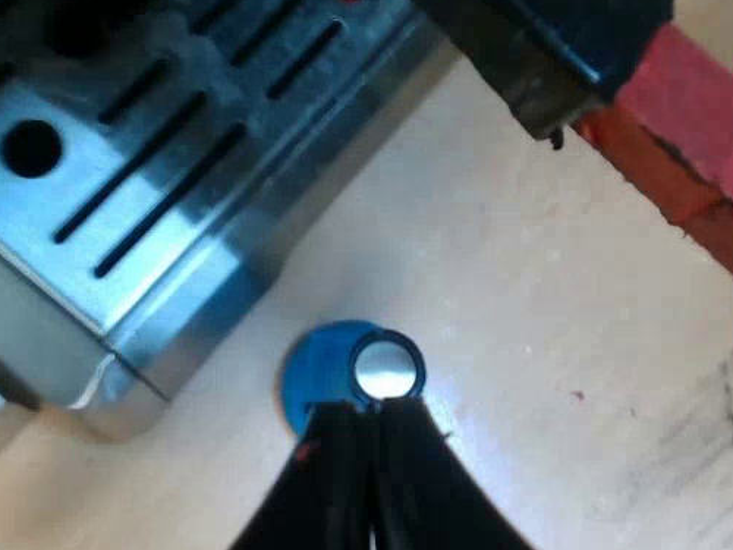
<question>depth from camera for point x=730, y=179
Answer in a sentence.</question>
<answer>Looking through the camera, point x=730, y=179 is about 15 centimetres away.</answer>
<question>Distance of point x=439, y=245 from the lens? Answer in a sentence.</question>
<answer>The depth of point x=439, y=245 is 34 centimetres.</answer>
<question>Could you estimate how far point x=729, y=321 is from the camera? Answer in a sentence.</question>
<answer>The depth of point x=729, y=321 is 36 centimetres.</answer>
<question>Work out how far point x=439, y=245 is from point x=730, y=179. Answer in a sentence.</question>
<answer>The distance separating point x=439, y=245 and point x=730, y=179 is roughly 20 centimetres.</answer>
